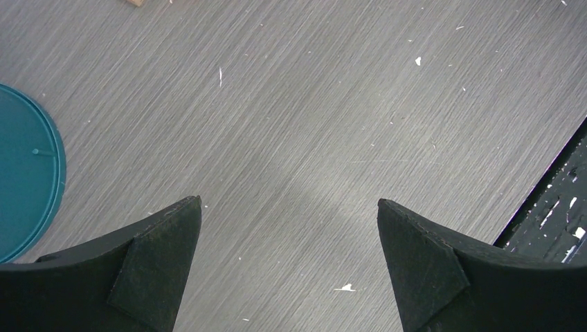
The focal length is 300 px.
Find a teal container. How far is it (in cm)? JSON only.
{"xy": [31, 144], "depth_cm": 34.9}
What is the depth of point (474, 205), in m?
0.338
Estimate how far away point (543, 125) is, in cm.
34.2
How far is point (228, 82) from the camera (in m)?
0.368
